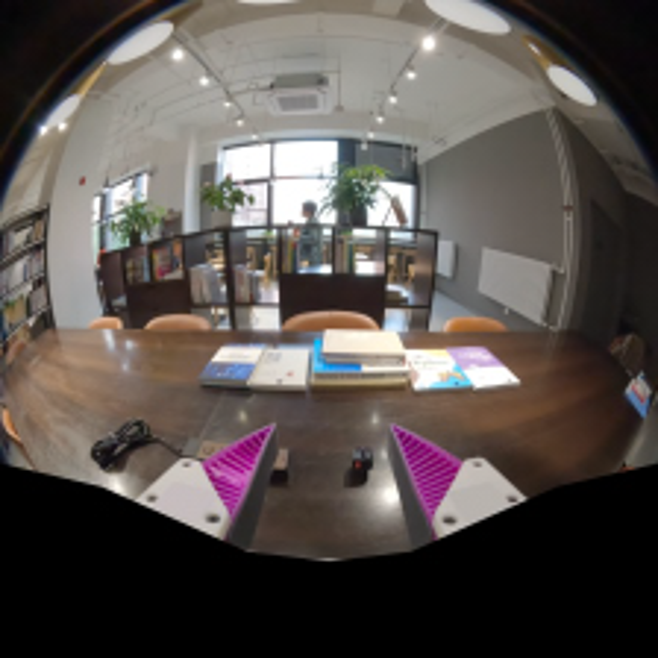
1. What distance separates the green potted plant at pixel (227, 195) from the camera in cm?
It's roughly 184.8 cm from the lens.
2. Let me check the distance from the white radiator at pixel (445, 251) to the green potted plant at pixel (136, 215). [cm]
~522.3 cm
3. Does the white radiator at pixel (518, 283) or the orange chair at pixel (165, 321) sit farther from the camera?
The white radiator.
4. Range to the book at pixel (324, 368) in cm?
The book at pixel (324, 368) sits about 69.3 cm away.
